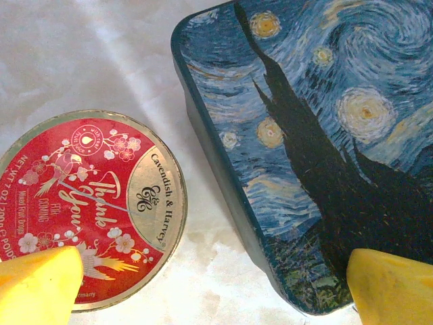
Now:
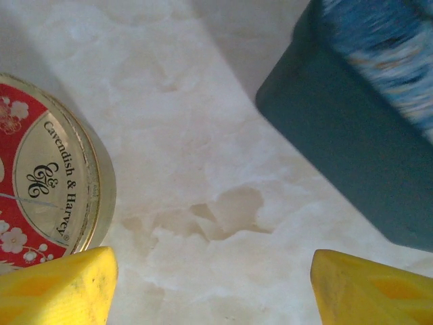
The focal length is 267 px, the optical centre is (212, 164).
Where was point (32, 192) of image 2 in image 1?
[140, 207]
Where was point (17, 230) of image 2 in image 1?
[127, 236]
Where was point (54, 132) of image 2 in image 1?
[158, 162]
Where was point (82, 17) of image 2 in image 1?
[166, 66]
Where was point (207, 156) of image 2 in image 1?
hidden
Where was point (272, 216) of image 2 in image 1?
hidden
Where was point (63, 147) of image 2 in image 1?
[164, 174]
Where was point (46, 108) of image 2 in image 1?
[153, 144]
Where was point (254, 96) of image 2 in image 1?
hidden
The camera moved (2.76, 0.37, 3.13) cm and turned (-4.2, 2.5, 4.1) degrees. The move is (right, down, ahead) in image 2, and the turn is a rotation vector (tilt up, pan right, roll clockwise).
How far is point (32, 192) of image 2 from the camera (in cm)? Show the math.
Match in image 1: (140, 207)
Lens distortion: small
Without the rotation = (140, 207) rotated by (4.2, -2.5, -4.1) degrees = (131, 193)
Shift in x = 131 − 32 = 99 px
Pixels from centre = 131 − 212 = -81 px
Depth = (focal length × move right − pixels from centre × move ahead) / shift = (267 × 2.76 − (-81) × 3.13) / 99 = (736.92 − (-253.53)) / 99 = 990.45 / 99 = 10.0 cm
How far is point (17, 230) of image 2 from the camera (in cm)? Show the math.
Match in image 1: (127, 236)
Lens distortion: small
Without the rotation = (127, 236) rotated by (4.2, -2.5, -4.1) degrees = (120, 223)
Shift in x = 120 − 17 = 103 px
Pixels from centre = 120 − 212 = -92 px
Depth = (focal length × move right − pixels from centre × move ahead) / shift = (267 × 2.76 − (-92) × 3.13) / 103 = (736.92 − (-287.96)) / 103 = 1024.88 / 103 = 10.0 cm
